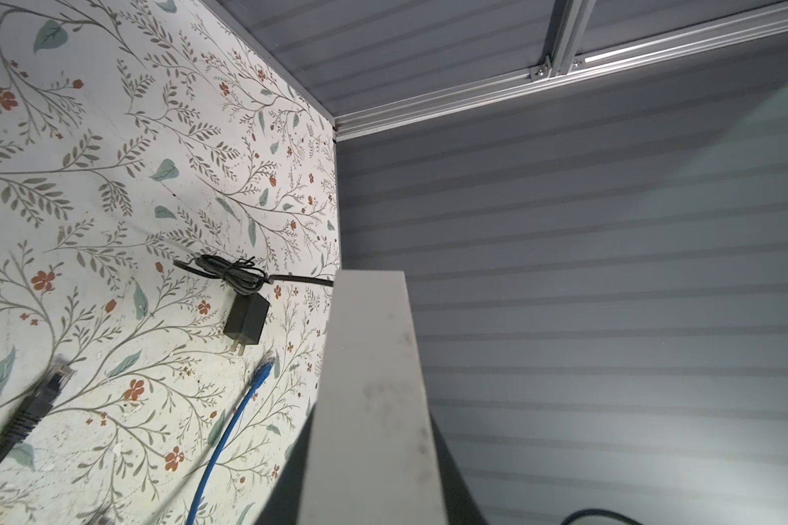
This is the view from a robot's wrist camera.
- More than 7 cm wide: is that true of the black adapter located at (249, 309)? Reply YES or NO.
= NO.
